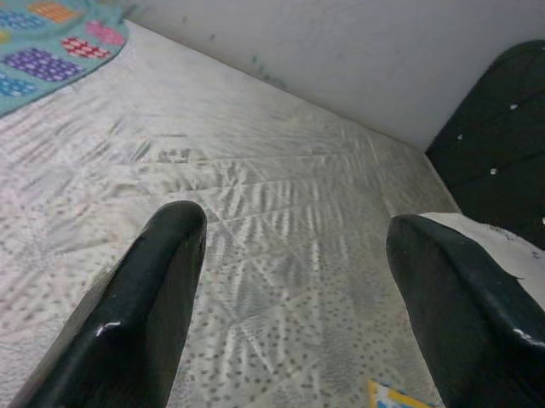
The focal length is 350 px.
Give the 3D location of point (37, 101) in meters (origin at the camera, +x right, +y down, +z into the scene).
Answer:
(-0.474, -0.201, 0.682)

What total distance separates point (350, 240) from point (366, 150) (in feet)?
1.782

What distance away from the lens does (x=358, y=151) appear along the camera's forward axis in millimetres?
1189

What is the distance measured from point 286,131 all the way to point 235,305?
2.212 feet

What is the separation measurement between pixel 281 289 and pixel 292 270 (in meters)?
0.054

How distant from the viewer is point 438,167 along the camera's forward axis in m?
1.335

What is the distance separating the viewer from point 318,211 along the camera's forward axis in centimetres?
80.9

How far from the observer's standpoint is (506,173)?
103.4cm

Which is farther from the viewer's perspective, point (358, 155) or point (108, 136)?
point (358, 155)

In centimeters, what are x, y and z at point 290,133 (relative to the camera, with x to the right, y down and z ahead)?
(4.5, -21.6, 107.2)

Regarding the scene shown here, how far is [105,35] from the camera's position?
1.033 meters

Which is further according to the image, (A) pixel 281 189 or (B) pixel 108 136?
(A) pixel 281 189

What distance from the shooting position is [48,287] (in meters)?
0.425

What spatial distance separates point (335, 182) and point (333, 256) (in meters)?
0.298

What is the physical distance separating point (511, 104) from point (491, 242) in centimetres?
60.2

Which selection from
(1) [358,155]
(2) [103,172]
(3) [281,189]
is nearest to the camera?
(2) [103,172]

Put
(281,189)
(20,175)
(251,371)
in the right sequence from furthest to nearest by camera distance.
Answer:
(281,189)
(20,175)
(251,371)

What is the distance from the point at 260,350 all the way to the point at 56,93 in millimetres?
673

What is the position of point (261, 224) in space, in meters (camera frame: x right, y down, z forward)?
(-0.028, 0.044, 0.686)

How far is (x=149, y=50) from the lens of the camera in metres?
1.101

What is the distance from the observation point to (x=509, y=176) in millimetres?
1017

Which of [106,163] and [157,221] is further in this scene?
[106,163]

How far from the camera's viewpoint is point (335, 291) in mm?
631
